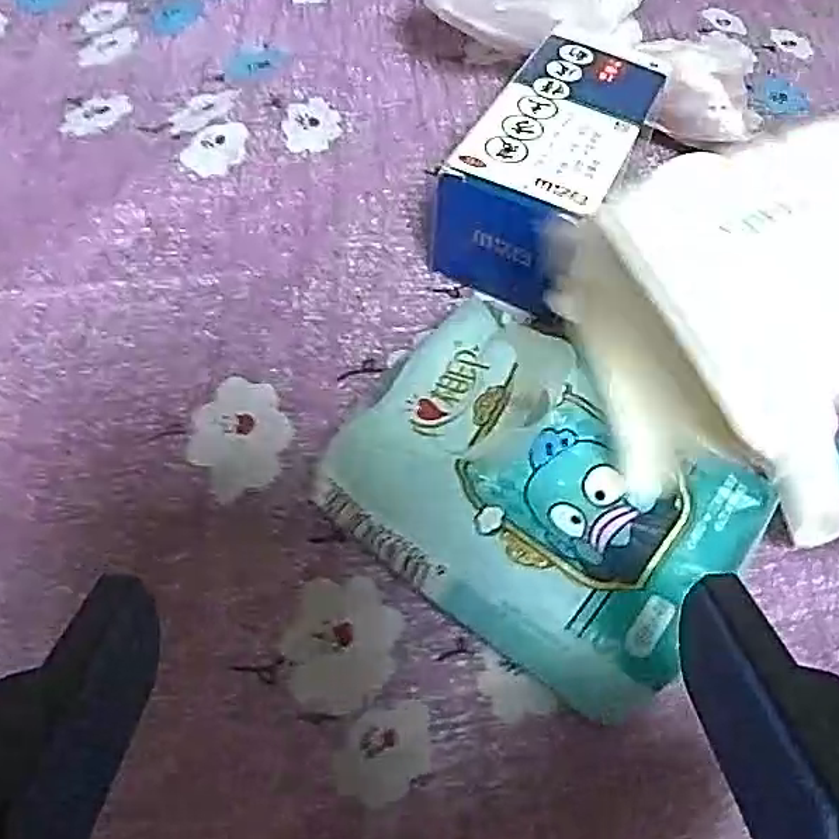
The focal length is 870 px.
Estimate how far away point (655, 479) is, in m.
0.152
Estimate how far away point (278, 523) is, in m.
0.166
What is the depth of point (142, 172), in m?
0.224
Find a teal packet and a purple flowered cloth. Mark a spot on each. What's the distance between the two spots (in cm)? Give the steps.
Teal packet: pixel (485, 486), depth: about 15.2 cm
Purple flowered cloth: pixel (33, 283), depth: about 19.7 cm
Gap in the image plane: about 11.4 cm
Depth gap = 19.7 - 15.2 = 4.5 cm
Distance = sqrt(gap in the image plane^2 + depth gap^2) = sqrt(11.4^2 + 4.5^2) = 12.3 cm
